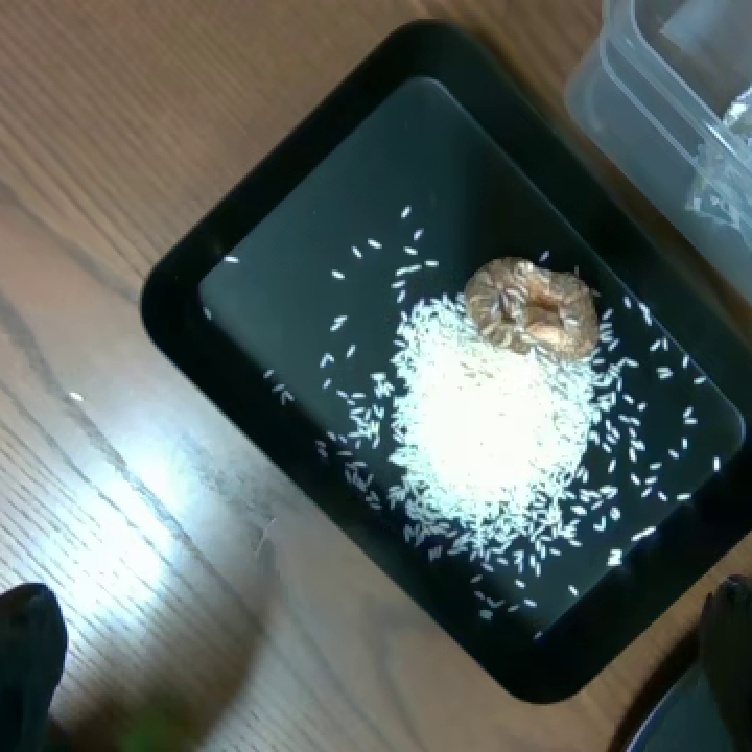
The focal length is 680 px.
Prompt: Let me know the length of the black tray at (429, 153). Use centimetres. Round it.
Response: Roughly 28 cm at its longest.

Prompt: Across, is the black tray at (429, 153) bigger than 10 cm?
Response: yes

